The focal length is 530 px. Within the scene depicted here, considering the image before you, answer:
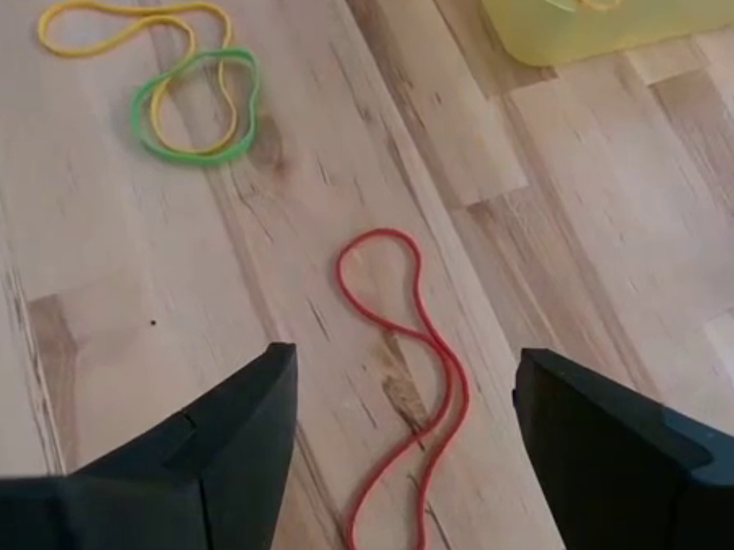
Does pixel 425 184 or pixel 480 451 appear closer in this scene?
pixel 480 451

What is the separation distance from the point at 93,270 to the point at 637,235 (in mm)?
234

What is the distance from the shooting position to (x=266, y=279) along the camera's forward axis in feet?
0.70

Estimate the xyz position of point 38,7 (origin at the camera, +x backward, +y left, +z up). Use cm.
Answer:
(-24.2, 15.4, 12.5)

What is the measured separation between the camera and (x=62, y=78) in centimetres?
23.2

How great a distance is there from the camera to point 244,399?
0.08m

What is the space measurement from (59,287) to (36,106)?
8.5 cm

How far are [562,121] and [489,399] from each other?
14.0cm

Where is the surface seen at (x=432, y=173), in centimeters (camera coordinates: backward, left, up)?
(-23.9, -2.9, 4.6)

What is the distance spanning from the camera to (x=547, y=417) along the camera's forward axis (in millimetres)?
89

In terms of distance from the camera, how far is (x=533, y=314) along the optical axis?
22.3 cm

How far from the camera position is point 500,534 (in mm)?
194

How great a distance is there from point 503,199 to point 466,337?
0.07 meters

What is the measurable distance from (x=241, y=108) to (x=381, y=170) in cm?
6.9

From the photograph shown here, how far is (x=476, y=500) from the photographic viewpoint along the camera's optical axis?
19.7cm

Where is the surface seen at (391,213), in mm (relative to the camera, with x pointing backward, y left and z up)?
(-230, -11, 26)

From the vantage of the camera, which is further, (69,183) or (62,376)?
(69,183)

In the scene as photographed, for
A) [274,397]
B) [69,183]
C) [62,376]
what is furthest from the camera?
[69,183]

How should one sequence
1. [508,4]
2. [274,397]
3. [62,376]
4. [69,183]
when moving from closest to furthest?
1. [274,397]
2. [62,376]
3. [69,183]
4. [508,4]

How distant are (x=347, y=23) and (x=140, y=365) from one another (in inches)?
7.32

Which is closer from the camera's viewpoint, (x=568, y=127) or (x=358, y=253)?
(x=358, y=253)

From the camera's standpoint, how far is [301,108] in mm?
241

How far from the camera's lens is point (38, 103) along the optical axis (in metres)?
0.23
